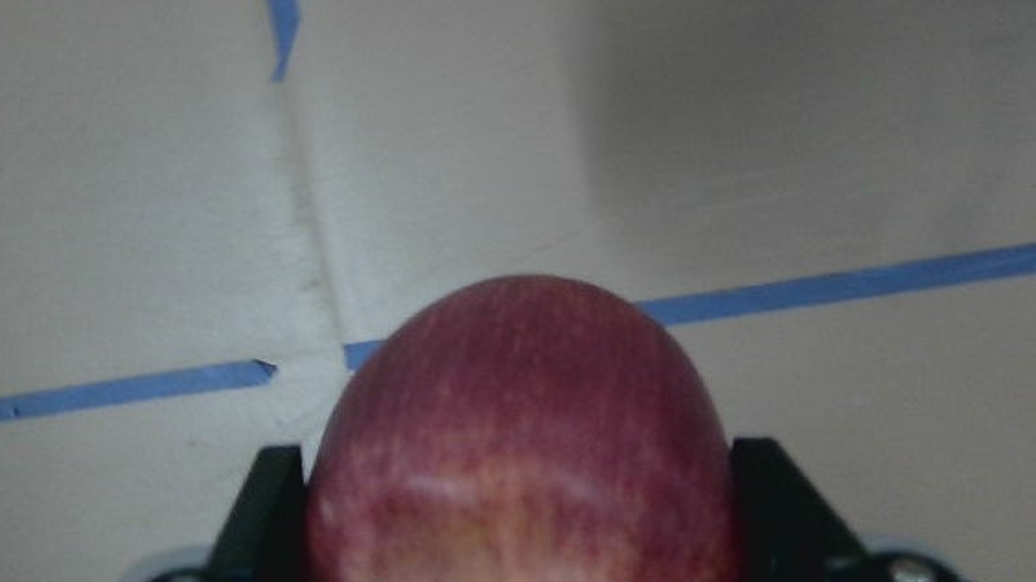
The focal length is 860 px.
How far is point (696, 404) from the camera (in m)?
0.14
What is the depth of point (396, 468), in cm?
12.3
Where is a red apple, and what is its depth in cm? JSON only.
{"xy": [523, 452], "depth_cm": 11.9}
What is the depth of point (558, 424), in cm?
12.2
